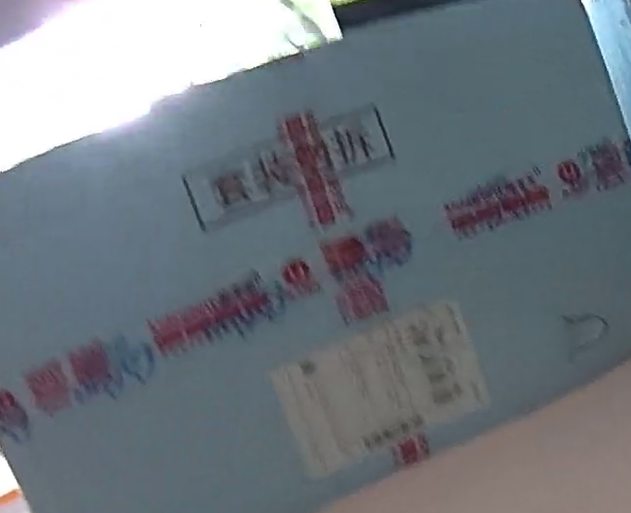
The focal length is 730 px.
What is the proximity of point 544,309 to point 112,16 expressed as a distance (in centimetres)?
352.2

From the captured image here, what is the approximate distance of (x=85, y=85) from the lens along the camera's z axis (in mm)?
3434

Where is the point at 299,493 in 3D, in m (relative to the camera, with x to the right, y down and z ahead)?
(-0.012, 0.150, 0.447)

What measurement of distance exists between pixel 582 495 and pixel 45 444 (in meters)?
0.316

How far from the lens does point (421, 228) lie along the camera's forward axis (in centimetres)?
46.5

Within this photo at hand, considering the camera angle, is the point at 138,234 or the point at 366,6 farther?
the point at 366,6

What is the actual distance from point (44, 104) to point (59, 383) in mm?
3174

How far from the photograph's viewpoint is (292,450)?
0.447m

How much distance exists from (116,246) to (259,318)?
0.325 feet

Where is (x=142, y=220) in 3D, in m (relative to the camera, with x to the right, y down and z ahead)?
(-0.105, -0.024, 0.436)

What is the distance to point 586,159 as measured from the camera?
48.5 centimetres

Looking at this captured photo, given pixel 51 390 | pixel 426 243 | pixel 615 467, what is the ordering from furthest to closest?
1. pixel 426 243
2. pixel 51 390
3. pixel 615 467

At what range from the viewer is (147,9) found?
11.673ft

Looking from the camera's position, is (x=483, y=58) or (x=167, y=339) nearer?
(x=167, y=339)

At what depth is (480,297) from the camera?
0.470m

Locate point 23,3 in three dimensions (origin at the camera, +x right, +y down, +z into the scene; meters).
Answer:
(-1.522, -1.363, 3.413)

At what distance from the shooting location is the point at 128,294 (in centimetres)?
43.2

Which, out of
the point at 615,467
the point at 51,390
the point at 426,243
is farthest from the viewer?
the point at 426,243

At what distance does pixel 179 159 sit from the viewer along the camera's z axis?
17.35 inches

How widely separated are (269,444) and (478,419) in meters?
0.141

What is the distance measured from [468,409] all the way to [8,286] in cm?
30.7

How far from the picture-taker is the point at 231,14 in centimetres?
364.6

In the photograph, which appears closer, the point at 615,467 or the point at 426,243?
the point at 615,467
